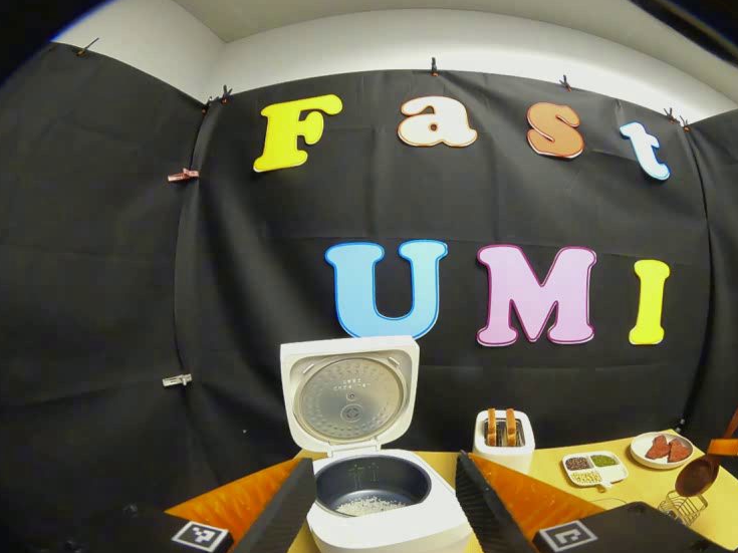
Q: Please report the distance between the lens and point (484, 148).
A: 847 mm
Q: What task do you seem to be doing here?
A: I seem to be working with the rice cooker, perhaps getting ready to close its open lid.
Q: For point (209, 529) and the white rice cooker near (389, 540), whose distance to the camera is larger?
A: the white rice cooker near (389, 540)
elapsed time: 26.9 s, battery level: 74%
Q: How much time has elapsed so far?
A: So far, 26.9 s have elapsed.
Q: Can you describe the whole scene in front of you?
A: I'm facing a yellow table with an open white appliance on it, along with a toaster, a divided dish and a plate of food off to the right. Behind the table hangs a black cloth decorated with big colorful letters. Parts of my gripper, with orange pieces and square markers, show along the bottom of the view.
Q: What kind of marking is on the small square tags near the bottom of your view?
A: They carry black-and-white blocky patterns, like printed fiducial markers.
